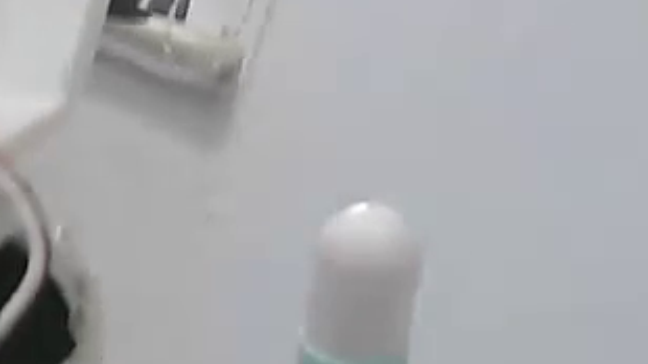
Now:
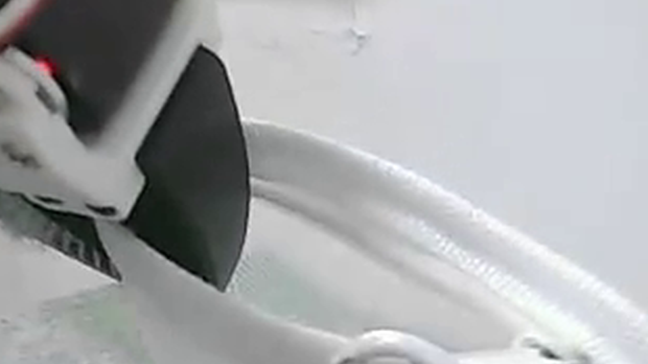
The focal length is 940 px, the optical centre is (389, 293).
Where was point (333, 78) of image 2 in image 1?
[175, 211]
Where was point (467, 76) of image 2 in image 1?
[302, 251]
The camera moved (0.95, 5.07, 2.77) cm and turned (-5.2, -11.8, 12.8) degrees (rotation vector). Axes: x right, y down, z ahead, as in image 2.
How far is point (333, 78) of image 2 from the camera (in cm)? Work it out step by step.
Same point in image 1: (175, 211)
Lens distortion: small
With the camera's turn undone = (175, 211) rotated by (5.2, 11.8, -12.8) degrees = (348, 155)
Shift in y = 155 - 78 = 77 px
Pixels from centre = 155 - 293 = -138 px
Depth = (focal length · move down - pixels from centre · move ahead) / shift = (940 · 5.07 - (-138) · 2.77) / 77 = (4765.8 - (-382.26)) / 77 = 5148.06 / 77 = 66.9 cm
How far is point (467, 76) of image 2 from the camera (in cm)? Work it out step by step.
Same point in image 1: (302, 251)
Lens distortion: small
With the camera's turn undone = (302, 251) rotated by (5.2, 11.8, -12.8) degrees = (478, 164)
Shift in y = 164 - 76 = 88 px
Pixels from centre = 164 - 293 = -129 px
Depth = (focal length · move down - pixels from centre · move ahead) / shift = (940 · 5.07 - (-129) · 2.77) / 88 = (4765.8 - (-357.33)) / 88 = 5123.13 / 88 = 58.2 cm
